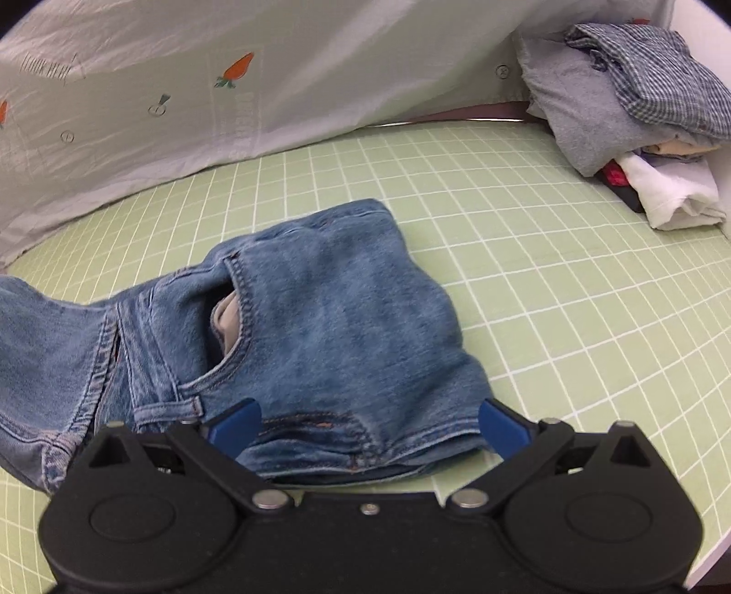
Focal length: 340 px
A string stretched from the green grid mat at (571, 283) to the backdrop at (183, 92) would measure 22 inches.
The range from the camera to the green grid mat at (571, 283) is 11 inches.
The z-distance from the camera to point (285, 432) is 7 inches.
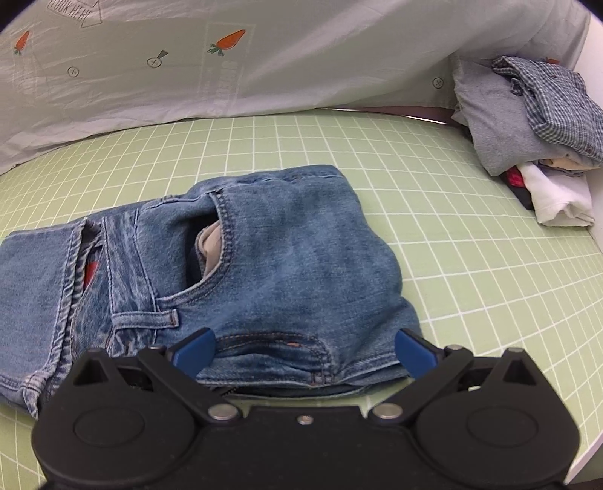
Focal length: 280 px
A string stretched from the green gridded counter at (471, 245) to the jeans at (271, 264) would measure 10 inches.
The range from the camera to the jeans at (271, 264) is 8 inches.
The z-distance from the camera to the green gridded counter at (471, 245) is 12 inches.
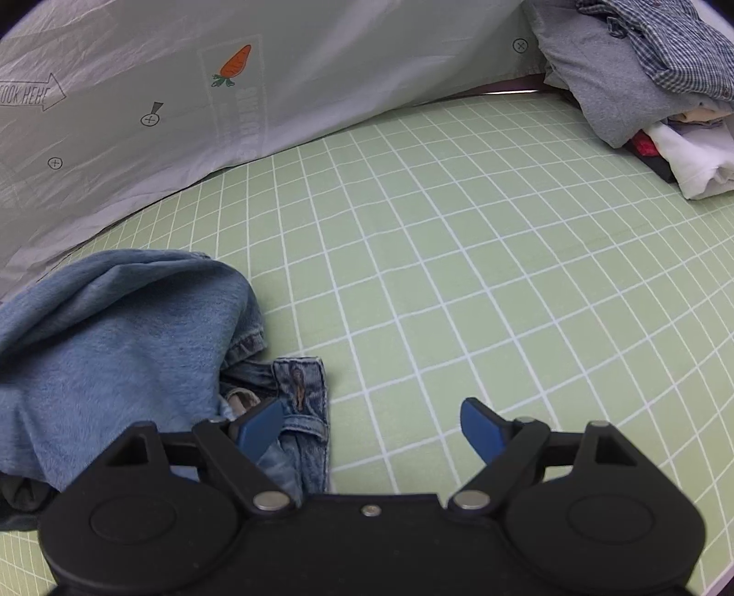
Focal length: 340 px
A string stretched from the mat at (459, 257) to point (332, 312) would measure 5 inches.
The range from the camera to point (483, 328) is 10 inches.
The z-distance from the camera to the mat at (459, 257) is 11 inches.
